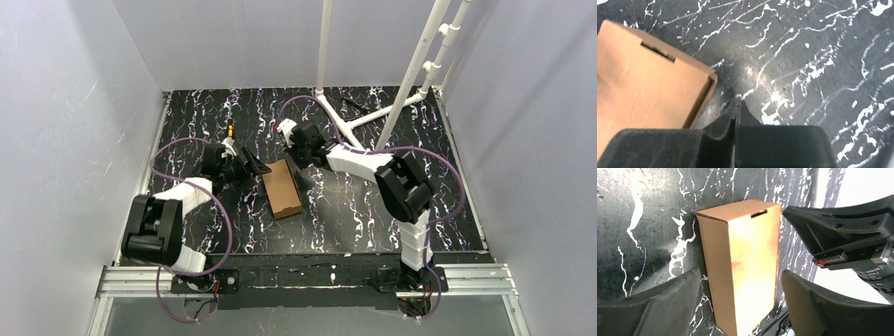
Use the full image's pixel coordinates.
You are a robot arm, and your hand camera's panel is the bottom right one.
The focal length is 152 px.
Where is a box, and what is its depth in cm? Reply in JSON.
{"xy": [740, 266], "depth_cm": 16.2}
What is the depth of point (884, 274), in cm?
16.9
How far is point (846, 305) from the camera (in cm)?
6.1
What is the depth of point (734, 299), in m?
0.17
